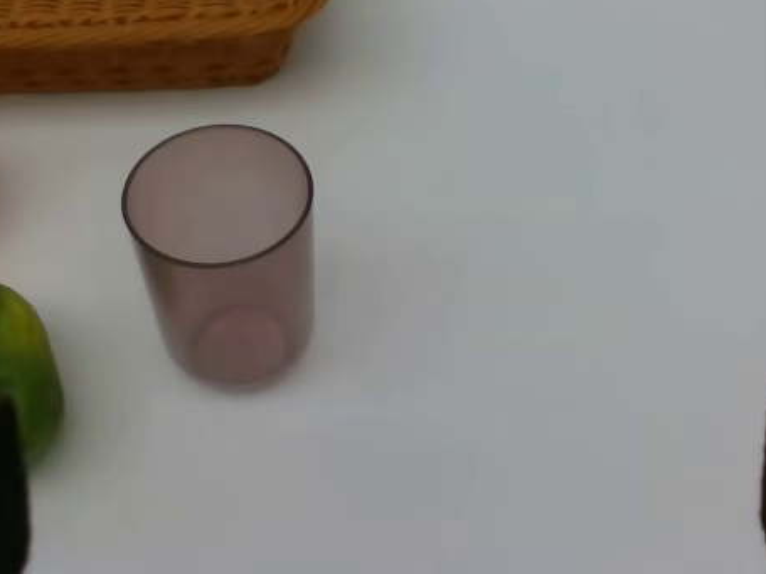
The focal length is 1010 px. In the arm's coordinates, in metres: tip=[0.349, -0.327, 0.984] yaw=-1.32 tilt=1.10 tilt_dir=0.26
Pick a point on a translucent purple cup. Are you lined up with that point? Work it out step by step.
Translucent purple cup: at (216, 204)
Going straight down, the gripper lands: below the image
Gap right in the image ~ -0.064 m
Gap up in the image ~ 0.203 m
Image right, in the arm's axes = (cos(yaw), sin(yaw)) = (cos(-1.32), sin(-1.32)) = (0.248, -0.969)
Image up, in the arm's axes = (-sin(yaw), cos(yaw)) = (0.969, 0.248)
Move = gap right * image right + gap up * image up = -0.064 * (0.248, -0.969) + 0.203 * (0.969, 0.248) = (0.181, 0.112) m
Goal = tip + move = (0.349, -0.327) + (0.181, 0.112) = (0.530, -0.215) m
Length of the move = sqrt(0.181**2 + 0.112**2) = 0.213 m
Lined up (within 0.02 m)? 0.213 >= 0.02, so no
